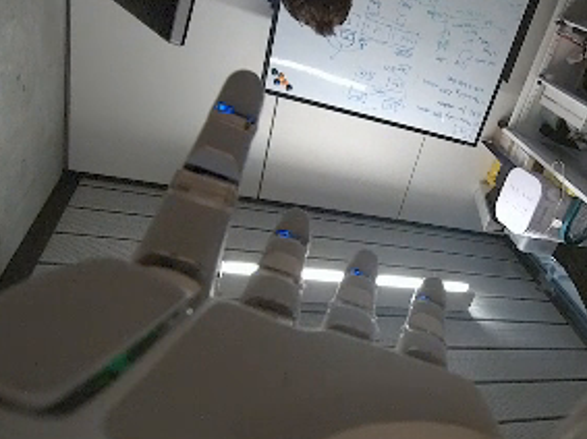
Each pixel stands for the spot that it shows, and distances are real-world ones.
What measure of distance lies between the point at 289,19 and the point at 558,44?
1.442 metres

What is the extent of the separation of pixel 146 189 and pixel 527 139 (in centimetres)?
205.9

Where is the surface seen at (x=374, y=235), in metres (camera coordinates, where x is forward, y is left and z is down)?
(2.758, -0.494, 0.085)

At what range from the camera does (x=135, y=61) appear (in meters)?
2.462

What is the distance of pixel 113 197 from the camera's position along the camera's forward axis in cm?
258.3

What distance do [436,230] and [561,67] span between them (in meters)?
1.219

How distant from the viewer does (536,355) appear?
2.149m

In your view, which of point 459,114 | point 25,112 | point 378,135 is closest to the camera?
point 25,112

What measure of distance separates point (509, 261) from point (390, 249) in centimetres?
88.3

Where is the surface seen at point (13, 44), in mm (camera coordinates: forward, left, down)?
(1836, 850, -525)

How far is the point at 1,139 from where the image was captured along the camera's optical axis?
1.853 m

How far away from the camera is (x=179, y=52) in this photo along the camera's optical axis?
8.050ft

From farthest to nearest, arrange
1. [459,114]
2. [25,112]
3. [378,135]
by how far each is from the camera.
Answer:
[378,135]
[459,114]
[25,112]

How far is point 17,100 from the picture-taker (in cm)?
194.1

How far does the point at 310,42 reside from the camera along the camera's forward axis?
2157 mm

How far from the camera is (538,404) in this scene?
1882mm

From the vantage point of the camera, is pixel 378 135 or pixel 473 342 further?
pixel 378 135

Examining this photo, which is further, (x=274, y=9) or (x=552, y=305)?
(x=552, y=305)

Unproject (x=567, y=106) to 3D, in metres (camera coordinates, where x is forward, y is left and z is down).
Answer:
(2.191, -1.460, -0.577)

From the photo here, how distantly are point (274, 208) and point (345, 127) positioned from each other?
0.587 metres

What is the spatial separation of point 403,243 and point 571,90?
1.263m

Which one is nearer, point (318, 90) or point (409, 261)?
point (318, 90)

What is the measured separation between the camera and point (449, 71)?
7.295 feet
